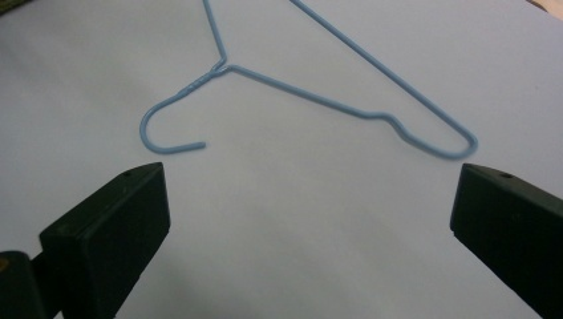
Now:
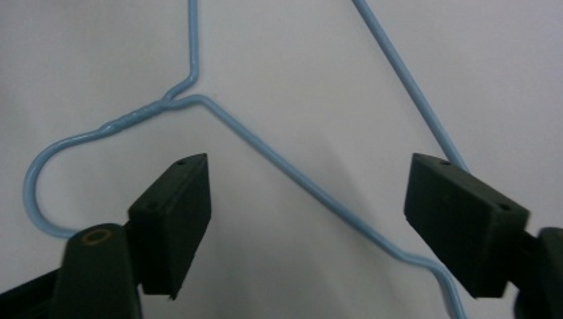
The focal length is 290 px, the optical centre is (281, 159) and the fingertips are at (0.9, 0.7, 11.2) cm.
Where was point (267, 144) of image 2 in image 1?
[277, 81]
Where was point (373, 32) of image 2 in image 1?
[316, 19]
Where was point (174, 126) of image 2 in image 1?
[220, 84]
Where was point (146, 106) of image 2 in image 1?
[202, 76]
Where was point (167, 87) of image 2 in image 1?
[211, 65]
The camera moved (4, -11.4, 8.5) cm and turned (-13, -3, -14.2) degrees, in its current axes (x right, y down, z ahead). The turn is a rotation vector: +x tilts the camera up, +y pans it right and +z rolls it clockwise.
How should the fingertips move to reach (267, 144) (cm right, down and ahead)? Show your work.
Same point in image 1: (277, 81)
Lens distortion: small
With the camera's turn undone = (277, 81) rotated by (13, 3, 14.2) degrees = (322, 8)
Disparity in y = 8 − 144 = -136 px
Pixels from centre = 8 − 159 = -151 px
Depth = (focal length × move down − pixels from centre × move ahead) / disparity = (290 × (-11.4) − (-151) × 8.5) / (-136) = (-3306 − (-1283.5)) / (-136) = -2022.5 / (-136) = 14.9 cm
Right of the camera = (x − centre x) × depth / focal length = (267 − 281) × 14.9 / 290 = -0.7 cm
Down from the camera = (y − centre y) × depth / focal length = (144 − 159) × 14.9 / 290 = -0.8 cm
Offset = (right, down, depth) − fingertips = (-0.7, -0.8, 14.9) − (0.9, 0.7, 11.2) = (-1.6, -1.5, 3.7) cm
Between the fingers? no
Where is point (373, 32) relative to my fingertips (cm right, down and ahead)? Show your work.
Same point in image 1: (316, 19)
Lens distortion: small
With the camera's turn undone = (316, 19) rotated by (13, 3, 14.2) degrees = (386, -57)
Disparity in y = -57 − 32 = -89 px
Pixels from centre = -57 − 159 = -216 px
Depth = (focal length × move down − pixels from centre × move ahead) / disparity = (290 × (-11.4) − (-216) × 8.5) / (-89) = (-3306 − (-1836)) / (-89) = -1470 / (-89) = 16.5 cm
Right of the camera = (x − centre x) × depth / focal length = (373 − 281) × 16.5 / 290 = 5.2 cm
Down from the camera = (y − centre y) × depth / focal length = (32 − 159) × 16.5 / 290 = -7.2 cm
Offset = (right, down, depth) − fingertips = (5.2, -7.2, 16.5) − (0.9, 0.7, 11.2) = (4.3, -7.9, 5.3) cm
Between the fingers? no
